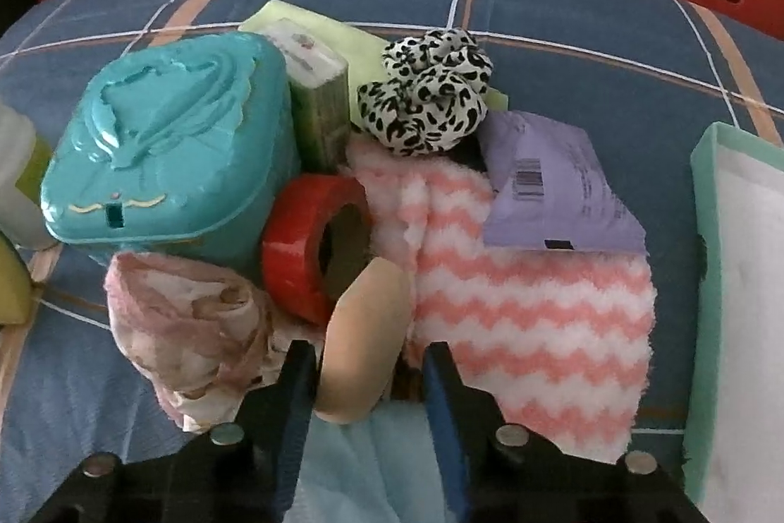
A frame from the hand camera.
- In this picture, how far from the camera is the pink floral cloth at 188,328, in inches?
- 4.3 inches.
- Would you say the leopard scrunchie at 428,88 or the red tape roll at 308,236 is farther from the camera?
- The leopard scrunchie.
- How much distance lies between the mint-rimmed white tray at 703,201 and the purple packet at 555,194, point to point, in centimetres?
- 9.9 centimetres.
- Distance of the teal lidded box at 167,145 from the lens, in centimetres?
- 11.0 centimetres.
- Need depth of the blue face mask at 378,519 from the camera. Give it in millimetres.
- 108 millimetres.
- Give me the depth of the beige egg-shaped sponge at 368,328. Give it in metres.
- 0.112 metres.
